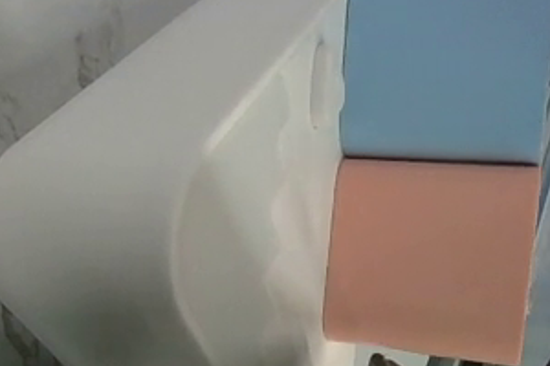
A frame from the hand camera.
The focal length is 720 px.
[request] how wide the pink plug at 433,257 is? Give it in inches. Answer in a sentence.
[reply] The physical width of the pink plug at 433,257 comes out to 1.6 inches.
[request] In three-dimensional space, how far apart are the blue plug at 451,55 and the strip at 158,266? Give it in inches. Answer in a sentence.
[reply] The distance from the blue plug at 451,55 to the strip is 3.6 inches.
[request] Is the pink plug at 433,257 nearer to the camera than the strip, or the other way round? Answer in a sentence.
[reply] When the strip and the pink plug at 433,257 are compared by distance to the camera, the closer is the strip.
[request] the depth at the blue plug at 451,55? Give it in inches. Answer in a sentence.
[reply] The depth of the blue plug at 451,55 is 5.8 inches.
